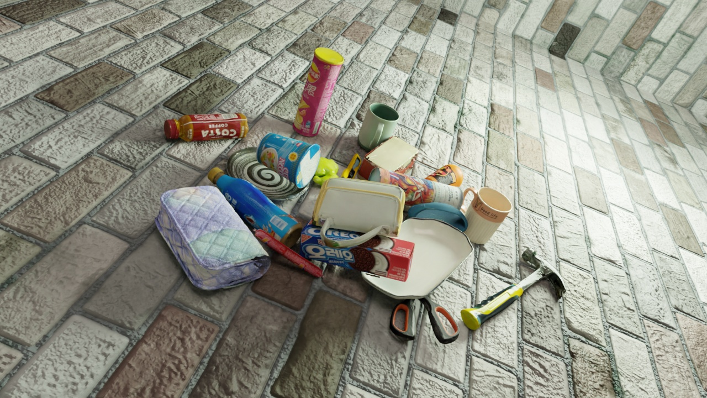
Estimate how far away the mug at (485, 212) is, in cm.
116.1
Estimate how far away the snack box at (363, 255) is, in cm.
93.0
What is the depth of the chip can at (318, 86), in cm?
122.7
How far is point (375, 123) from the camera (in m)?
1.249
